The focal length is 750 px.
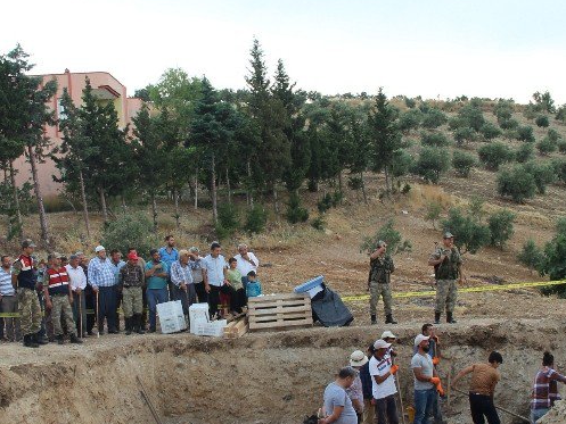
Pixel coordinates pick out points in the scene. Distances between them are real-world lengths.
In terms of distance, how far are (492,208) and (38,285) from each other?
28605 millimetres

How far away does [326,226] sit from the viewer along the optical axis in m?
33.3

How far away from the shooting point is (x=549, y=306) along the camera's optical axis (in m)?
17.0

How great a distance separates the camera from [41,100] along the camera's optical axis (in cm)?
2904

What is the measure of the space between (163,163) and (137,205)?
12.9 feet

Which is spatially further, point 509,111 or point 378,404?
point 509,111

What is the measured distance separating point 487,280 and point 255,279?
12234 millimetres

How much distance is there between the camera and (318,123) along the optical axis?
49.3 metres

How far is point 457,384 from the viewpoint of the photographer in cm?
1372

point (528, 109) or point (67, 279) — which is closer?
point (67, 279)

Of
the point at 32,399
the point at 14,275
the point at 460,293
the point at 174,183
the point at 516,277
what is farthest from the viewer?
the point at 174,183

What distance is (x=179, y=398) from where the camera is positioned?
1460 cm

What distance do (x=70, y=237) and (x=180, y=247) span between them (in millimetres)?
4596

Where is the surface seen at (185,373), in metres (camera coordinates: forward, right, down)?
(14.77, -1.96, 3.24)

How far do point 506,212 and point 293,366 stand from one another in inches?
819

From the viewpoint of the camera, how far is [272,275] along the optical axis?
80.3 ft

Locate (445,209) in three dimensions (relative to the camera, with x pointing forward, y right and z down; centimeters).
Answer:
(3630, 770, -7)

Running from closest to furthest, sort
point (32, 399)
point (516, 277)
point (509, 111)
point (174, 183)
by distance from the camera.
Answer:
point (32, 399) < point (516, 277) < point (174, 183) < point (509, 111)

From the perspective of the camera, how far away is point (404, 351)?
572 inches

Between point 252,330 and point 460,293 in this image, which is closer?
point 252,330

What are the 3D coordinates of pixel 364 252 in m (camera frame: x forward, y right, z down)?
(30.08, 3.25, 1.65)

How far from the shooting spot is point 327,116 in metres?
51.0

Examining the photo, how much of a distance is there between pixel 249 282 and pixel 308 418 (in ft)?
11.1
